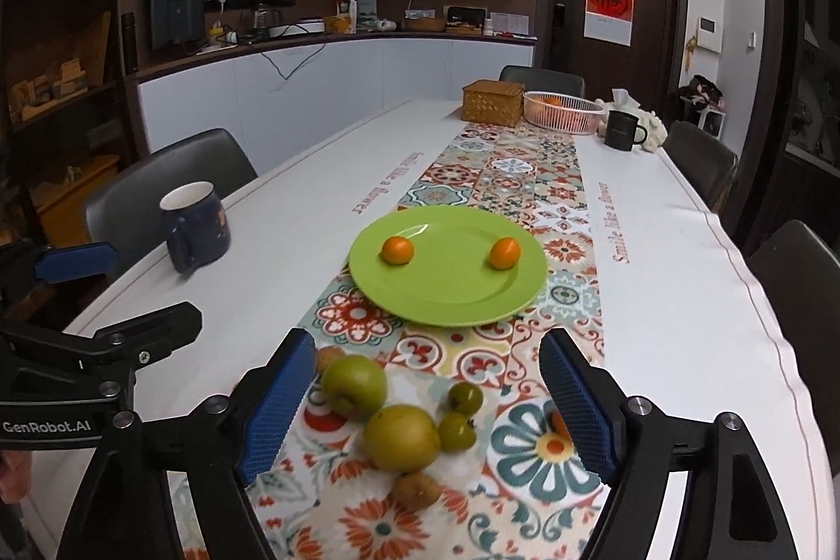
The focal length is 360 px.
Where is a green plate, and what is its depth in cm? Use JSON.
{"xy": [449, 286], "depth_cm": 37.0}
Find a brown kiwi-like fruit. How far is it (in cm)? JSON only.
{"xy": [414, 489], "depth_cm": 17.5}
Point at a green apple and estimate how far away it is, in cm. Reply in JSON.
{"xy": [353, 382], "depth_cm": 22.4}
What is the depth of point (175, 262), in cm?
34.1
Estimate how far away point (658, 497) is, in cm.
4.4
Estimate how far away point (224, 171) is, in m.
0.590
